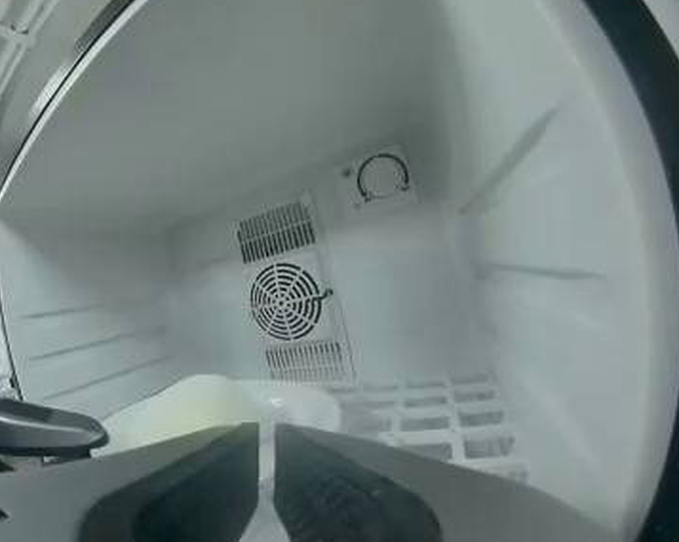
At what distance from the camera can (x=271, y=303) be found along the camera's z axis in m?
0.287

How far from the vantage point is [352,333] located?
275 millimetres

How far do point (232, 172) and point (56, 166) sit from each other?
153mm

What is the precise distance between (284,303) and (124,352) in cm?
19.1

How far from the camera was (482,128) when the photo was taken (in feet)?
0.387

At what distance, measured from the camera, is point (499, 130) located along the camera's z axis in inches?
3.99

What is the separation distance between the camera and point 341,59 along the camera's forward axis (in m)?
0.151

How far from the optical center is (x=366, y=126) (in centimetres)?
23.1

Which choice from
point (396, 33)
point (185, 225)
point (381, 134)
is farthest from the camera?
point (185, 225)

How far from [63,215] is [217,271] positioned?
17.9 centimetres

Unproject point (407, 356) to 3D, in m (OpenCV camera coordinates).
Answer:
(0.064, 0.077, 0.263)

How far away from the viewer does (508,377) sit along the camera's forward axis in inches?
6.40

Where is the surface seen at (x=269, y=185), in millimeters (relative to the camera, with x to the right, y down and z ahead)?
(-71, -90, 286)

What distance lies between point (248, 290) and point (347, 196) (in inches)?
5.65

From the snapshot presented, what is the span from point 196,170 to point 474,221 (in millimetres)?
222

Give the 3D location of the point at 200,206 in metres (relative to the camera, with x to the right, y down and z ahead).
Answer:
(-0.156, -0.076, 0.298)

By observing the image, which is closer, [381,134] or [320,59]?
[320,59]

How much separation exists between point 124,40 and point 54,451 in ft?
0.753

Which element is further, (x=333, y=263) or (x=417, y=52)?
(x=333, y=263)

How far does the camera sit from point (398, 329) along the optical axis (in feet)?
0.865

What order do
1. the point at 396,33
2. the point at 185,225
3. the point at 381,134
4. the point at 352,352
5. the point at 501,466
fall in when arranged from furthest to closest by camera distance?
the point at 185,225
the point at 352,352
the point at 381,134
the point at 396,33
the point at 501,466

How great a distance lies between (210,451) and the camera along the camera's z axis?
7.5cm

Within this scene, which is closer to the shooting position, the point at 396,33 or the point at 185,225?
the point at 396,33
